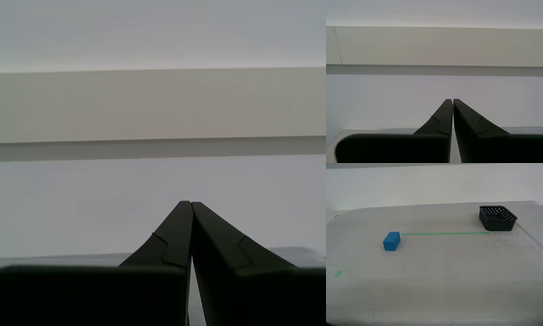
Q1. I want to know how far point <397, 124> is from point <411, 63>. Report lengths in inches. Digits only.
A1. 11.0

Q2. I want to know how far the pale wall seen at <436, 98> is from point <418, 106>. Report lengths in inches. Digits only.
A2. 3.0

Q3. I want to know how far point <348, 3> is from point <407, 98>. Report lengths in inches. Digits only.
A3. 13.9

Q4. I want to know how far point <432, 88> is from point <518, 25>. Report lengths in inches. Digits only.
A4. 14.2

